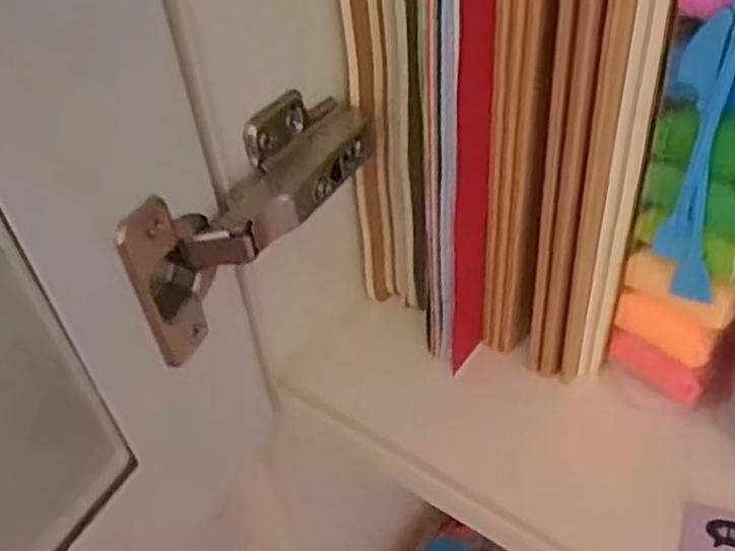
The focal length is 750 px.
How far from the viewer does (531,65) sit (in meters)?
0.25

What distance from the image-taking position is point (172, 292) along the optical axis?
26.4cm

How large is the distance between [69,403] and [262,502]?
0.17m

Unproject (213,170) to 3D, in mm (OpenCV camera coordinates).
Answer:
(-50, -33, 255)

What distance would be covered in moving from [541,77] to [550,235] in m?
0.06

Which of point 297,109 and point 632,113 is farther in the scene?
point 297,109

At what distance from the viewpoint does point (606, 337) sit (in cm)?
31.6

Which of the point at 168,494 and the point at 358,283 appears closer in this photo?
the point at 168,494

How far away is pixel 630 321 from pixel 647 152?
0.08 meters

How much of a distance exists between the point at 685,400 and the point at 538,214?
0.10 metres

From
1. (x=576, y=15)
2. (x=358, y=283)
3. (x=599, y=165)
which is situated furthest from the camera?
(x=358, y=283)

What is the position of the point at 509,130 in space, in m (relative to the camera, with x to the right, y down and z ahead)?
(0.050, -0.050, 0.268)

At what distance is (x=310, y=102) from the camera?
0.932 feet

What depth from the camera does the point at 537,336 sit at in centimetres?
31.9

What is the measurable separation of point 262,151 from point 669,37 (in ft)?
0.45

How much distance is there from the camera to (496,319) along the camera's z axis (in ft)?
1.09

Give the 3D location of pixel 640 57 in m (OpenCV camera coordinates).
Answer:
(0.085, -0.067, 0.237)

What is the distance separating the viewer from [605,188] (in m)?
0.27

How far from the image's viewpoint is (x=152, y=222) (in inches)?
9.00

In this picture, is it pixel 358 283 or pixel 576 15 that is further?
pixel 358 283

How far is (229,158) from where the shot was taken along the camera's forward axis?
0.851ft

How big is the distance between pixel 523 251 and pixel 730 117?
9.4cm

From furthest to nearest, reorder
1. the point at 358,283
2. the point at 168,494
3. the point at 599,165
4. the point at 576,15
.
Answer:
the point at 358,283
the point at 168,494
the point at 599,165
the point at 576,15
